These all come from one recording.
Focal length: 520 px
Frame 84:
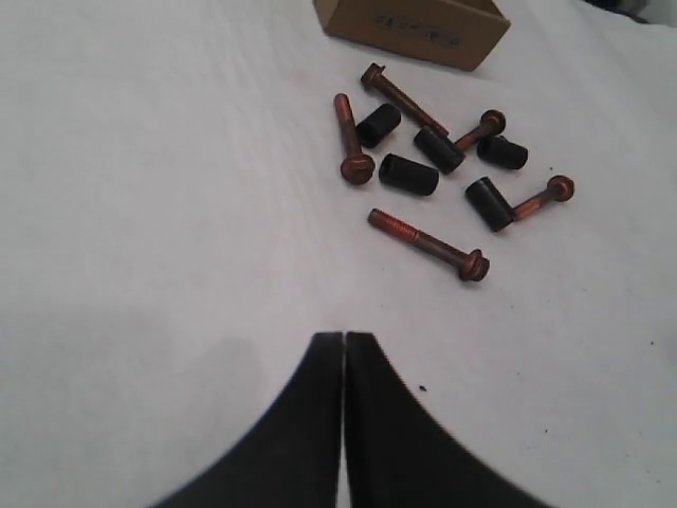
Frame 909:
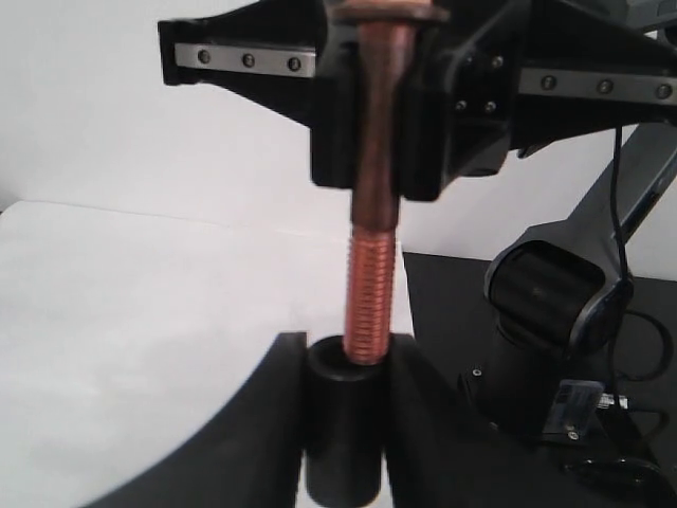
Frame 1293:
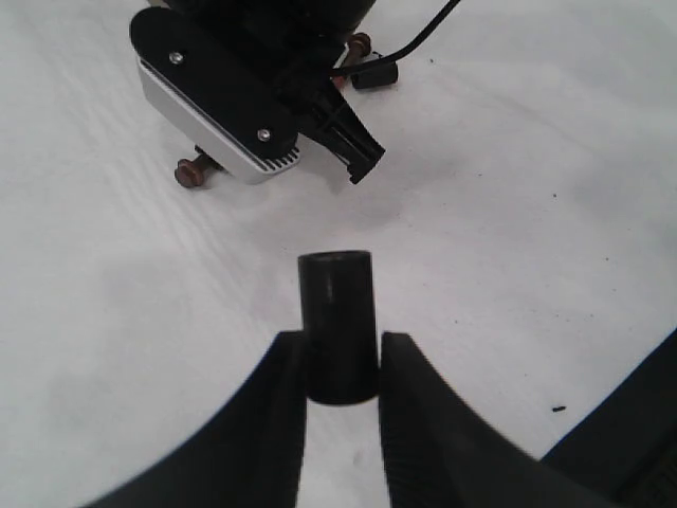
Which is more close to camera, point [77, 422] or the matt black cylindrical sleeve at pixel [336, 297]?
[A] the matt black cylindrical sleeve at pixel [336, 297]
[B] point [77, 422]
[A]
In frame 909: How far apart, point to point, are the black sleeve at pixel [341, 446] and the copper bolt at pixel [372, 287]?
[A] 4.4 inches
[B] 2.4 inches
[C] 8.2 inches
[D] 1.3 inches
[D]
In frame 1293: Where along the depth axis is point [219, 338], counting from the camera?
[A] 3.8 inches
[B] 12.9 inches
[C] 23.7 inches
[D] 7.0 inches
[B]
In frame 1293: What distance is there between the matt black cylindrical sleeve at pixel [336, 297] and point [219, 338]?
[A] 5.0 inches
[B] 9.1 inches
[B]
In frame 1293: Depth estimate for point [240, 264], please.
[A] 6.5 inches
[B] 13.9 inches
[B]
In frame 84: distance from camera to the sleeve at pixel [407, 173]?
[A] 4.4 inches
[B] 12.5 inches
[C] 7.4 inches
[B]
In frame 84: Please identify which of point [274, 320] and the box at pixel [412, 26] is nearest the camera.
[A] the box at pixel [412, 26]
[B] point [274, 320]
[B]
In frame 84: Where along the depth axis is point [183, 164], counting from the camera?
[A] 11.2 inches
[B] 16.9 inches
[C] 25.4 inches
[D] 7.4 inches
[A]
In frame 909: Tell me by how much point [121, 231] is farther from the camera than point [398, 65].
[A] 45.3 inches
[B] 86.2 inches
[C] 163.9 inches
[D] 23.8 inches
[D]
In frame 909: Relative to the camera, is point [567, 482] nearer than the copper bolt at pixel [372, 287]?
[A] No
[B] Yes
[B]
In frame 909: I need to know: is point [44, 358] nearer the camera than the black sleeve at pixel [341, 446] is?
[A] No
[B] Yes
[A]
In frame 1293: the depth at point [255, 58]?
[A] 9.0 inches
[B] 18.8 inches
[A]
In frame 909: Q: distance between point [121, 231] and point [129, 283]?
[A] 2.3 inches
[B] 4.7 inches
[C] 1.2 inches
[B]
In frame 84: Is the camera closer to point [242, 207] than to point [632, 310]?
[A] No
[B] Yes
[B]
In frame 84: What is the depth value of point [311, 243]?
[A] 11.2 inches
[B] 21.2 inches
[A]
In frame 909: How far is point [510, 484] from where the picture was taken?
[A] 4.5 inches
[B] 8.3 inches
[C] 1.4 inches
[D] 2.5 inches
[D]
